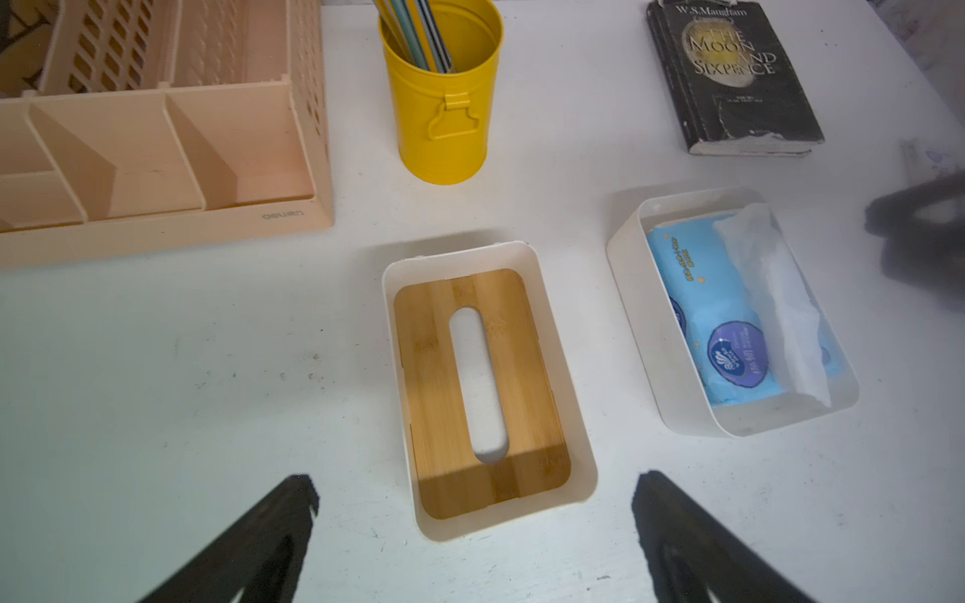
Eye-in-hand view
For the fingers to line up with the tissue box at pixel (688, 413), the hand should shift 15.8 cm to the right.
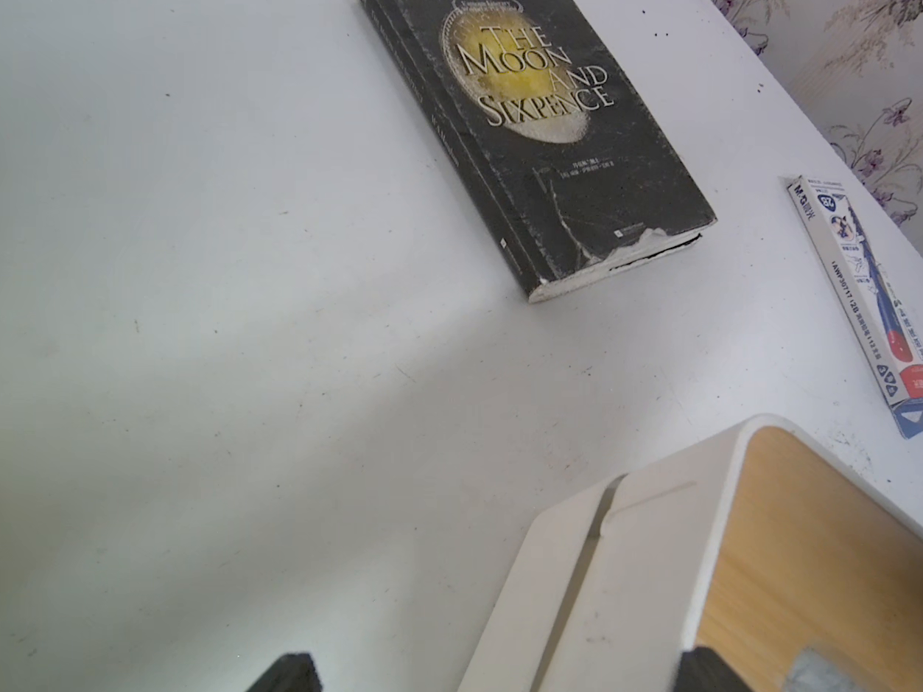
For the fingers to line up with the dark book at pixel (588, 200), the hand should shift 5.2 cm to the right.
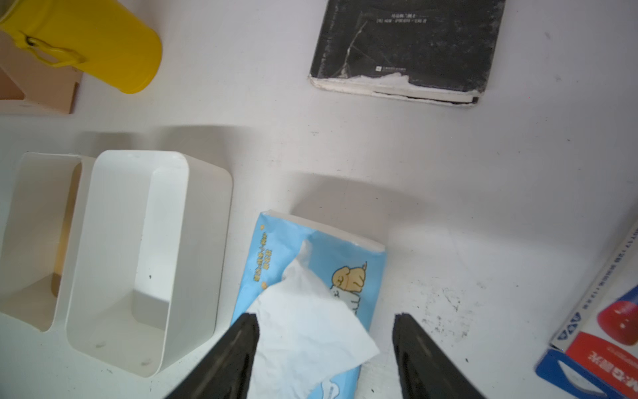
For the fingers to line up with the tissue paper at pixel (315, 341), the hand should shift 0.4 cm to the left.
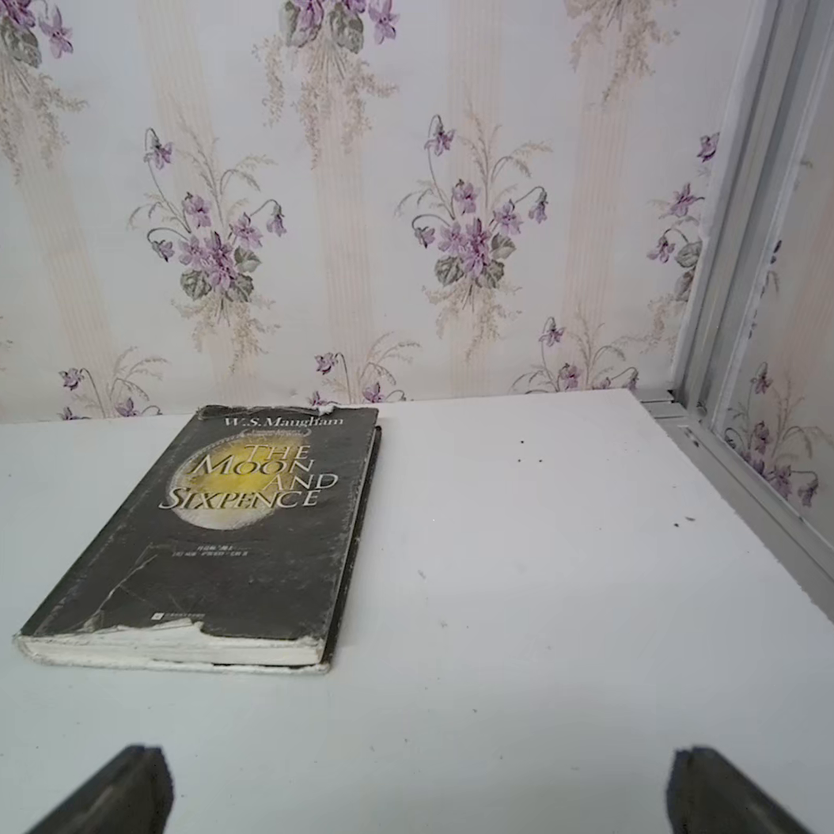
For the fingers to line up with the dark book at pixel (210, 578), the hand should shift 10.5 cm to the left.
